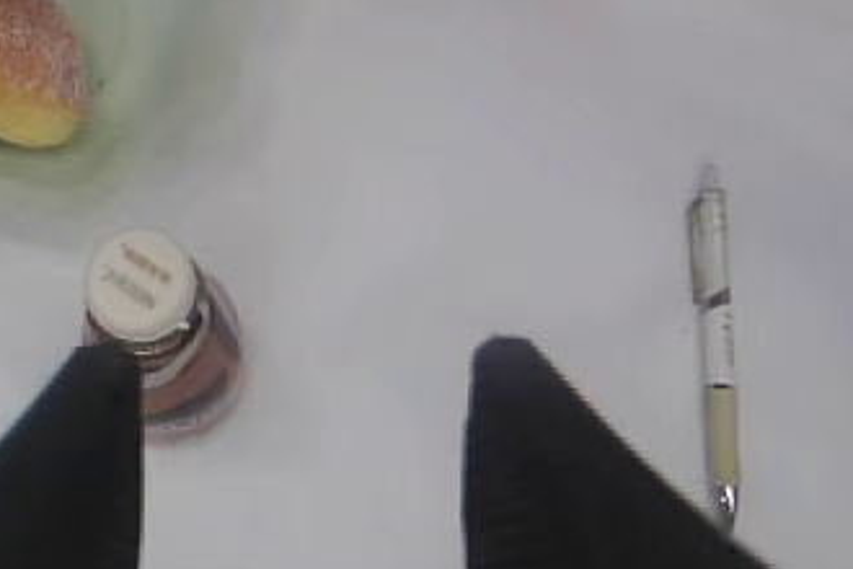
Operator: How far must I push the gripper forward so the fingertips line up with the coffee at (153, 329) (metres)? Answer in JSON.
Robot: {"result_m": 0.217}
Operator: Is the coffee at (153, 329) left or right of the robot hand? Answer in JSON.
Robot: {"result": "left"}
